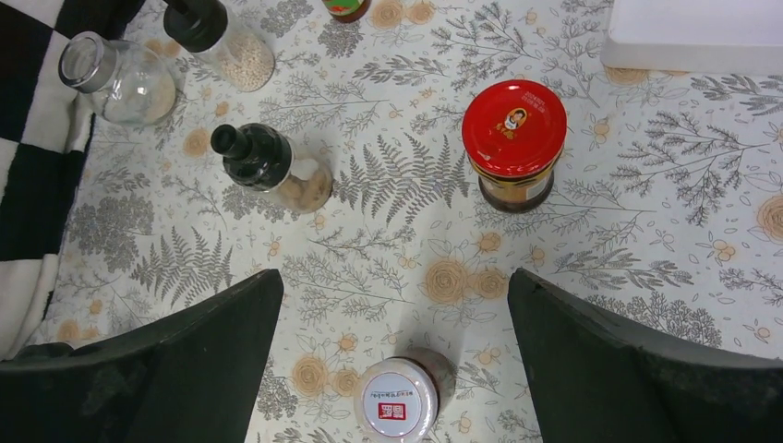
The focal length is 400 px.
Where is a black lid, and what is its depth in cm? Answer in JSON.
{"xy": [183, 27], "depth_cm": 40.2}
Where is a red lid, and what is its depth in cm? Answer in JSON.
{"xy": [514, 126], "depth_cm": 25.3}
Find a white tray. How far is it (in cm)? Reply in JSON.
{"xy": [694, 36], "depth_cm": 32.0}
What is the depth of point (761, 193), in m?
0.322
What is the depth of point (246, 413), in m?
0.117
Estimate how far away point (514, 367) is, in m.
0.354
